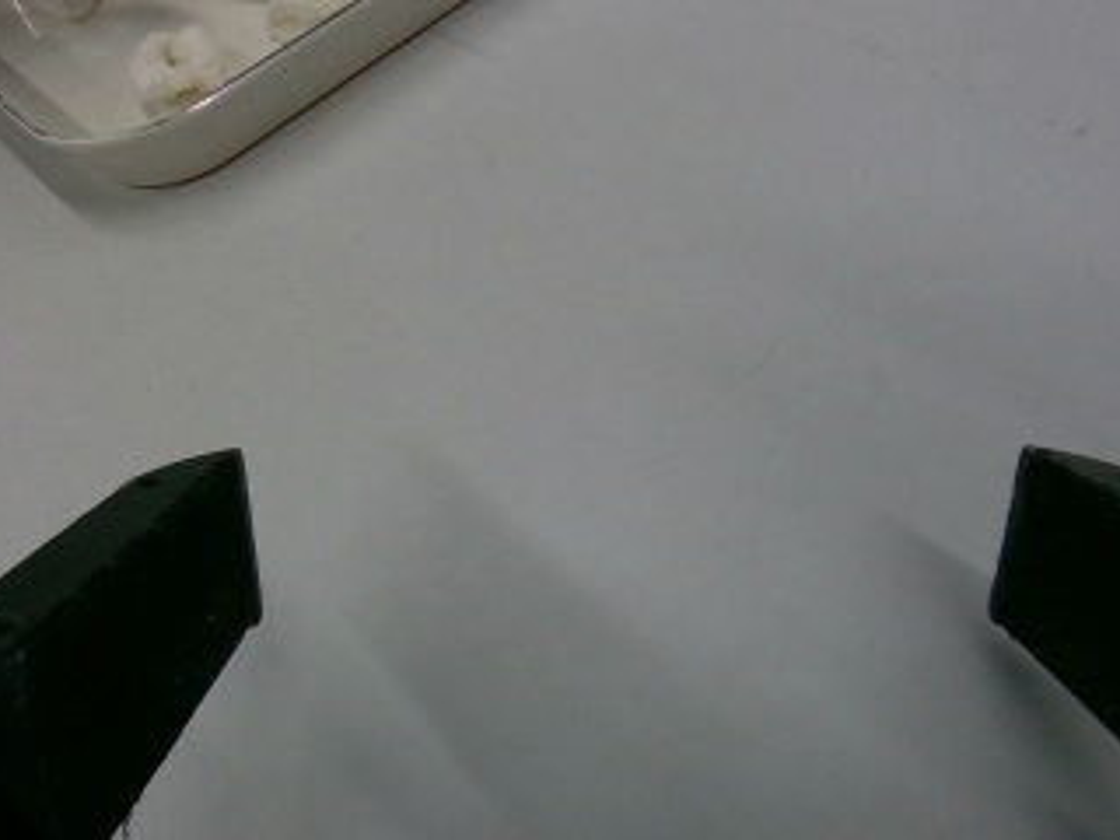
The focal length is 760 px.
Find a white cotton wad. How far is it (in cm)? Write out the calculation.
Pixel: (180, 75)
Edge pixels: (138, 83), (215, 49)
Apparent size = sqrt((215 - 138)**2 + (83 - 49)**2) = 84 px
Real size ~ 2.0 cm
Depth = focal length * real size / apparent size = 760 * 2.0 / 84 = 18.1 cm
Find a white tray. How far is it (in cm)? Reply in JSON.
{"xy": [40, 61], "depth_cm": 21.7}
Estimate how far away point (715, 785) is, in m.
0.093
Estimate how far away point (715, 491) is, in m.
0.116
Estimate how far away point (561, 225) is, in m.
0.152
